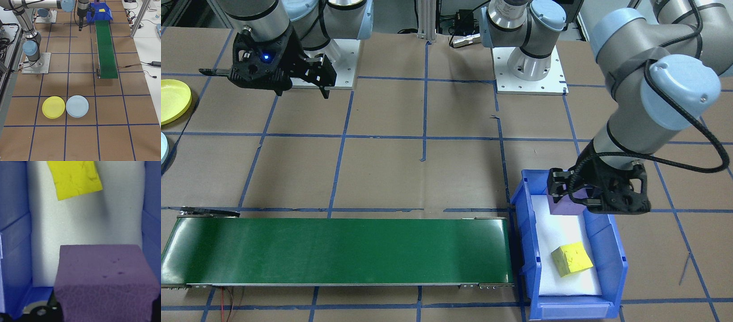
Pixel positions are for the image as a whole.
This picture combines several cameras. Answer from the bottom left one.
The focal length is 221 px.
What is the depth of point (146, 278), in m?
0.119
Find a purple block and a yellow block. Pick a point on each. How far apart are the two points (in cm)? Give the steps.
Purple block: pixel (107, 284), depth: about 11.4 cm
Yellow block: pixel (72, 168), depth: about 25.7 cm
Difference across the image: about 9.0 cm
Depth difference = 25.7 - 11.4 = 14.3 cm
Distance = sqrt(difference across the image^2 + depth difference^2) = sqrt(9.0^2 + 14.3^2) = 16.9 cm
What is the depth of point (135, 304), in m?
0.116
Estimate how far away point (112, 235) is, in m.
0.335
